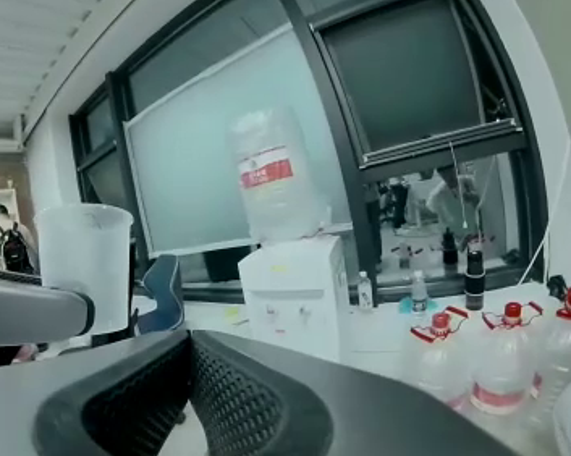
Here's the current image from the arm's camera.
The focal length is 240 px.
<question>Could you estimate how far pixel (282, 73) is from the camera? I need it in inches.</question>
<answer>~51.7 inches</answer>
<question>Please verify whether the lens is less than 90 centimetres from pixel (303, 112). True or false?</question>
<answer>false</answer>
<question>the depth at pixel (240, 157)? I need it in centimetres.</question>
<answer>~78.3 centimetres</answer>
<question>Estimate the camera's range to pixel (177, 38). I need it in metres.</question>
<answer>~1.519 metres</answer>
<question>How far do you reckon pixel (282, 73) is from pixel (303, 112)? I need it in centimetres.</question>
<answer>~27.4 centimetres</answer>
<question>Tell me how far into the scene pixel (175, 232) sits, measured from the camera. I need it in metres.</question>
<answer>~1.770 metres</answer>
